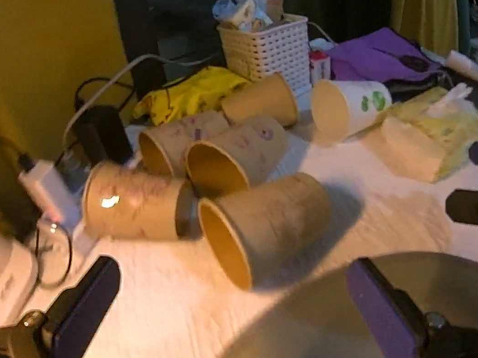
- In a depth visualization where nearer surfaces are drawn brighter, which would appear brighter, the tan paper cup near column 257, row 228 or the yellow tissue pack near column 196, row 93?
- the tan paper cup
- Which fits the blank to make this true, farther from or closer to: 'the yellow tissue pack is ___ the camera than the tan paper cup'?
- farther from
